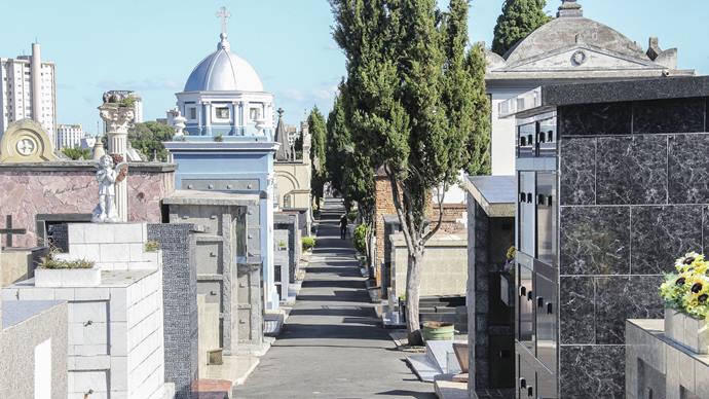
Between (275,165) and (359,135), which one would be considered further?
(275,165)

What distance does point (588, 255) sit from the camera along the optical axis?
488 inches

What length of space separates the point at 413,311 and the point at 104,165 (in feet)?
46.3

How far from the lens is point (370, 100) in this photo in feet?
96.1

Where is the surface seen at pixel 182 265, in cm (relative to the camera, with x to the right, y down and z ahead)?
(-268, 103, 1930)

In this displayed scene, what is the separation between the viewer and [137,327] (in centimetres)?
1612

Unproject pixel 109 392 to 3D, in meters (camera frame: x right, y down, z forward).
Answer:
(-3.06, 2.41, 15.48)

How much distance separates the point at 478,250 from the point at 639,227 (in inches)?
261

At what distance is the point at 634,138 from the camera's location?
12.2m

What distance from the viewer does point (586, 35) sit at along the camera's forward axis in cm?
4375

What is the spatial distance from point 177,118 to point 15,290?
22.2 m

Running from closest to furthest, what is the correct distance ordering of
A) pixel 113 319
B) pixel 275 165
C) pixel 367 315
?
pixel 113 319 → pixel 367 315 → pixel 275 165

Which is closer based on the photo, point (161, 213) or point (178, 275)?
point (178, 275)

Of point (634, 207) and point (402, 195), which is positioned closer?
point (634, 207)

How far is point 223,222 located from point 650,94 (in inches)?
632

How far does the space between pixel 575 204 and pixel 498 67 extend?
30.2 m

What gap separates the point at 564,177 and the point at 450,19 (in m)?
18.0

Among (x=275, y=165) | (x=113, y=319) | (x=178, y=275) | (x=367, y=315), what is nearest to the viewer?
(x=113, y=319)

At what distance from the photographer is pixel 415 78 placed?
29.2 meters

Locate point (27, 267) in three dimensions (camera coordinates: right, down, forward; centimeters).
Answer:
(-484, 101, 1831)

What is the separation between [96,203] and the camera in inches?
931

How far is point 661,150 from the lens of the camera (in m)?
12.2

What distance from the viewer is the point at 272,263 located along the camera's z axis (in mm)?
39938
